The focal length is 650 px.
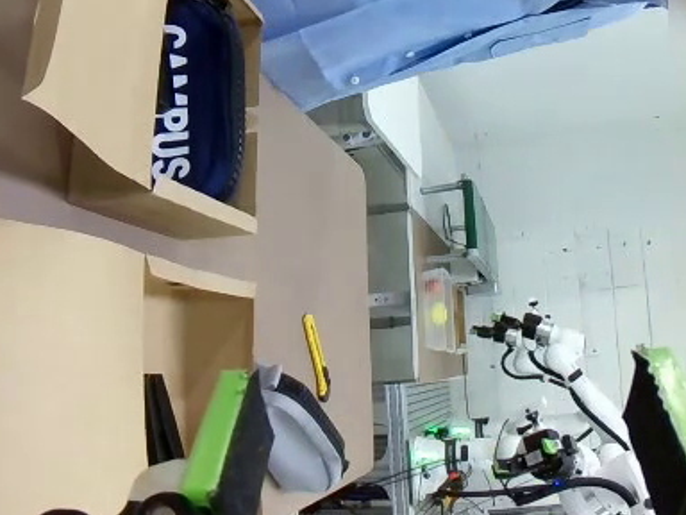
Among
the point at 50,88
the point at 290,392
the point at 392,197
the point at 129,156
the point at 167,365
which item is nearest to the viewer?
the point at 50,88

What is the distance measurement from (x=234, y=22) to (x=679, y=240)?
10.822ft

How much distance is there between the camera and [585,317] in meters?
3.317

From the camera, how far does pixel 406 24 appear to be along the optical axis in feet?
2.564

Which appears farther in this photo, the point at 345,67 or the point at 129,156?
the point at 345,67

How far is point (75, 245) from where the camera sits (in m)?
0.386

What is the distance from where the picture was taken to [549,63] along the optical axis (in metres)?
3.073

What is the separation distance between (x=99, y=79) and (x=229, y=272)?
404 millimetres

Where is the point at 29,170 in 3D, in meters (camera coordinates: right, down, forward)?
(-0.241, -0.062, 0.454)

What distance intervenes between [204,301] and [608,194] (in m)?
3.245

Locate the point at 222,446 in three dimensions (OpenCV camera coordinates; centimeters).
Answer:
(-2.2, 3.4, 11.3)

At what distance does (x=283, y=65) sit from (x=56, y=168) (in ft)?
1.507

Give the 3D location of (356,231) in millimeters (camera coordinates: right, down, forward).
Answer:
(25, -49, 1221)

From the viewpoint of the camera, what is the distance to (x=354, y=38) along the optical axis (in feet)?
2.656

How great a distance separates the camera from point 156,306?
60.2 centimetres

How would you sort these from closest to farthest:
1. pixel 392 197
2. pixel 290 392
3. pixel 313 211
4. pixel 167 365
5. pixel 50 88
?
pixel 50 88 < pixel 167 365 < pixel 290 392 < pixel 313 211 < pixel 392 197

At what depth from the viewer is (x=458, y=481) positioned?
2388mm

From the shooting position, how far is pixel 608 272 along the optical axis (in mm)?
3334

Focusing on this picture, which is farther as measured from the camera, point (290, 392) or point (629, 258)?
point (629, 258)

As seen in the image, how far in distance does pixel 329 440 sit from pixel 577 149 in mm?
3197

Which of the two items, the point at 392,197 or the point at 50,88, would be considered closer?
the point at 50,88

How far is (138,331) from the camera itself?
0.440m

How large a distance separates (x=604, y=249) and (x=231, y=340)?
314.0 centimetres
